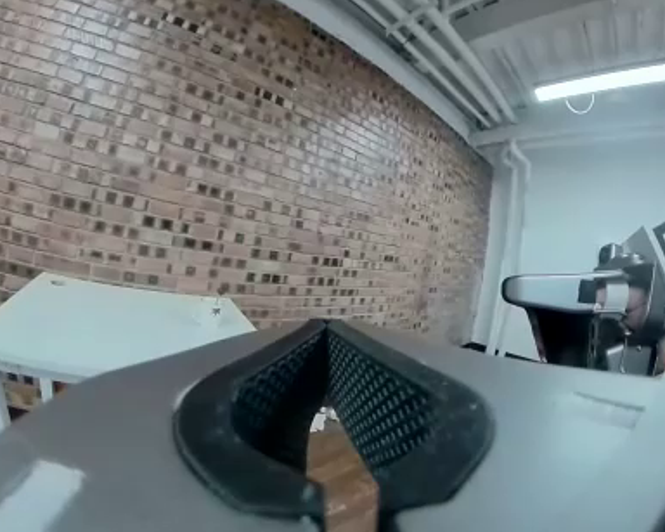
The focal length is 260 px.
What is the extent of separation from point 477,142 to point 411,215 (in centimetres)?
143.0

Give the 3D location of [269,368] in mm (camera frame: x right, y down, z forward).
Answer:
(-20, 33, 83)

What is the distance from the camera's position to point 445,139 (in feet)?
7.047

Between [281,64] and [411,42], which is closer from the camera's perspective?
[281,64]

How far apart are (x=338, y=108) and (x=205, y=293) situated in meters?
1.255

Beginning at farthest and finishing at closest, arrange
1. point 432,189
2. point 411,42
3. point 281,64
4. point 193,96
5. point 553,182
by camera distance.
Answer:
1. point 553,182
2. point 432,189
3. point 411,42
4. point 281,64
5. point 193,96

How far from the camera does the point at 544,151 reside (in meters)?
2.340

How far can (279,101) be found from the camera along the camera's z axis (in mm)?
1130

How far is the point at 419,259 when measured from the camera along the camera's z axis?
83.47 inches

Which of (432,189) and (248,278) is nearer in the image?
(248,278)

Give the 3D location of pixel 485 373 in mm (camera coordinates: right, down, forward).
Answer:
(47, 35, 77)

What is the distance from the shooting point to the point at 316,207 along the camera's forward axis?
140.5 cm

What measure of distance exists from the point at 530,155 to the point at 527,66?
106.8 cm

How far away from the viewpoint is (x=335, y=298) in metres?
1.619

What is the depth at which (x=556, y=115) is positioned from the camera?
73.72 inches

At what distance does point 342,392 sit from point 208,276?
3.820 feet

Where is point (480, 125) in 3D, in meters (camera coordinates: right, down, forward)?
(1.718, -1.501, 2.455)

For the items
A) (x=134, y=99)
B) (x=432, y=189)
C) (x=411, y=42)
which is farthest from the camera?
(x=432, y=189)

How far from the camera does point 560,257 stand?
2.314m

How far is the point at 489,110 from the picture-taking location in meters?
1.962

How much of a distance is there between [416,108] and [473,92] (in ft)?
1.792

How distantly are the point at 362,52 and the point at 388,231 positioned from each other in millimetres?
1263

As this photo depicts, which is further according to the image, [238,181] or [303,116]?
[303,116]
